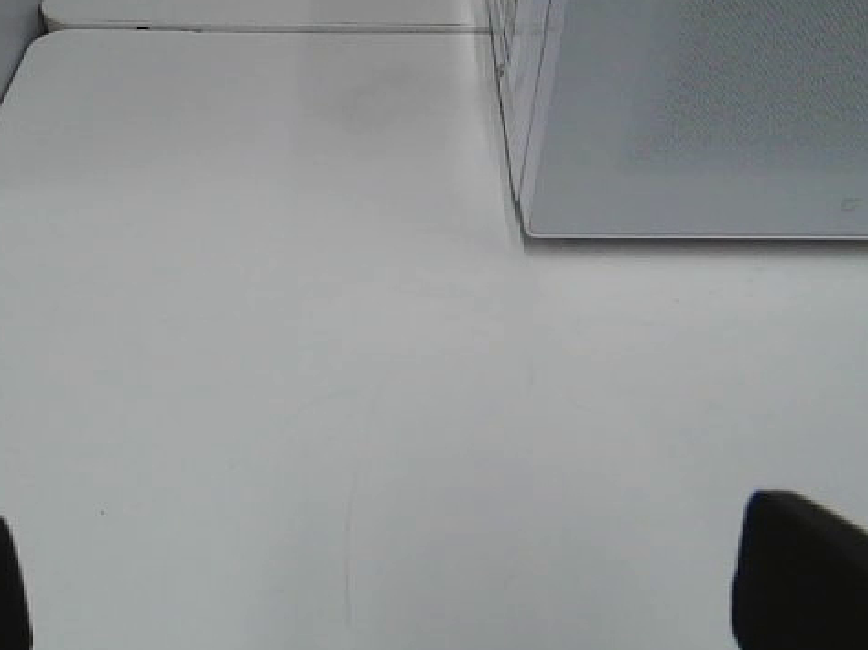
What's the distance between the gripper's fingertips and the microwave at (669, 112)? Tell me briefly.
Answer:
The fingertips are 41.9 cm from the microwave.
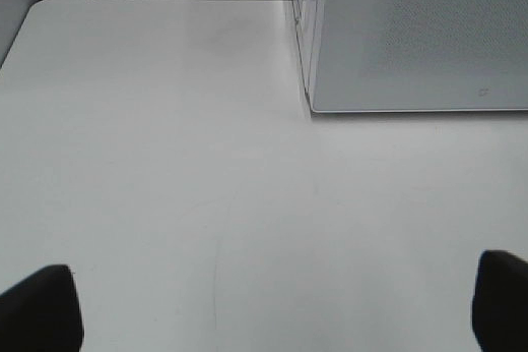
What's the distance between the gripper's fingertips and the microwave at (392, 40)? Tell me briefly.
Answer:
The fingertips are 41.4 cm from the microwave.
